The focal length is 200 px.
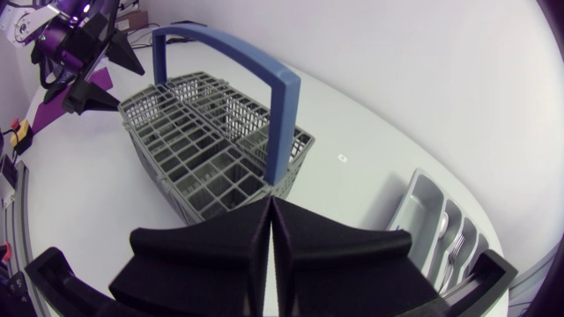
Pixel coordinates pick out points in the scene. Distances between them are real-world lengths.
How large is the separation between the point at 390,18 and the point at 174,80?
0.525 m

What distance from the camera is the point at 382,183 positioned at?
349 millimetres

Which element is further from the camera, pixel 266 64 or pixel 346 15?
pixel 346 15

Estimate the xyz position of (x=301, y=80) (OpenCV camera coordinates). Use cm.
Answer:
(8.7, -21.3, 59.9)

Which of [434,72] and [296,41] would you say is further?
[296,41]

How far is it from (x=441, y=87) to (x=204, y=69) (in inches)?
26.96

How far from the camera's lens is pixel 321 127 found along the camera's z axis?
44.0cm

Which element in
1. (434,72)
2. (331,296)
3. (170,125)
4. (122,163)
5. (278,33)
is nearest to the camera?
(331,296)

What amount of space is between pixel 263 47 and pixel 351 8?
1.262 ft

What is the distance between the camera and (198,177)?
160mm

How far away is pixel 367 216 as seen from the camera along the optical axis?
0.956 ft

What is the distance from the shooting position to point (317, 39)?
55.9 cm

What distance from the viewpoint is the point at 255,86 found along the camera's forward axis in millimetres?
520

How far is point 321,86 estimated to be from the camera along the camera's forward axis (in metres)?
0.594

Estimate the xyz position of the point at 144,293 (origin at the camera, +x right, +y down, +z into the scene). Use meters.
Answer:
(-0.027, 0.030, 0.027)

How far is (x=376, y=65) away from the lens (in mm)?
477

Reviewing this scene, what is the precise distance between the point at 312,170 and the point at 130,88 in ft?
1.713

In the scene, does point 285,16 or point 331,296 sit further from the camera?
point 285,16

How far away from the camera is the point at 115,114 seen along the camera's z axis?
0.362 metres

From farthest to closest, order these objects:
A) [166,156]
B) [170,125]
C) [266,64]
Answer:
[170,125] → [166,156] → [266,64]

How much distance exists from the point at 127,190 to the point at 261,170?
0.235 metres

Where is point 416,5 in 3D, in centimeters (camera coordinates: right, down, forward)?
(35.6, -35.8, 30.6)

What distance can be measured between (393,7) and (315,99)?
349 millimetres
